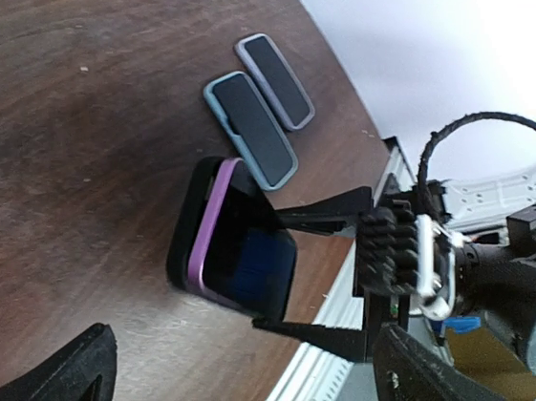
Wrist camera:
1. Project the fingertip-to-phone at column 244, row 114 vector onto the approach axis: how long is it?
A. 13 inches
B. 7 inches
A
